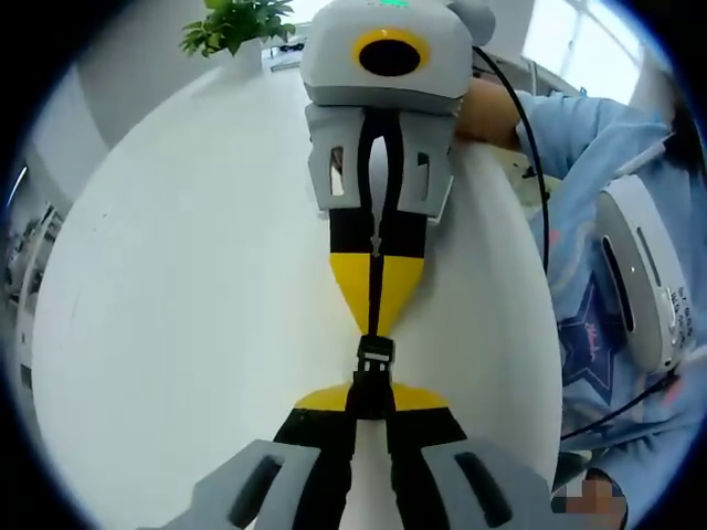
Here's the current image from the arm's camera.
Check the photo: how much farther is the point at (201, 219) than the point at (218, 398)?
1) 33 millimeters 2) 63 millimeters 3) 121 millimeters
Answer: 2
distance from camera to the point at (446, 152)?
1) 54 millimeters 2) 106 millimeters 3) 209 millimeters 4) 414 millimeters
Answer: 2
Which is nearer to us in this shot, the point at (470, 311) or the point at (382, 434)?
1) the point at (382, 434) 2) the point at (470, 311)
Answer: 1
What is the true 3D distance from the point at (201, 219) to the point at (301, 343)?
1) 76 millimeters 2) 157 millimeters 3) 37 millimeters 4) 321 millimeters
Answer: 2
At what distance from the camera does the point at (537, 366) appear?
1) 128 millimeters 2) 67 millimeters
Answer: 1
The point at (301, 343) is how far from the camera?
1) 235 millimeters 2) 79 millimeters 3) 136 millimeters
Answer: 3
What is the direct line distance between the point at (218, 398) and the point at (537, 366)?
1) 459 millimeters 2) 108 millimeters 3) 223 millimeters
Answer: 3
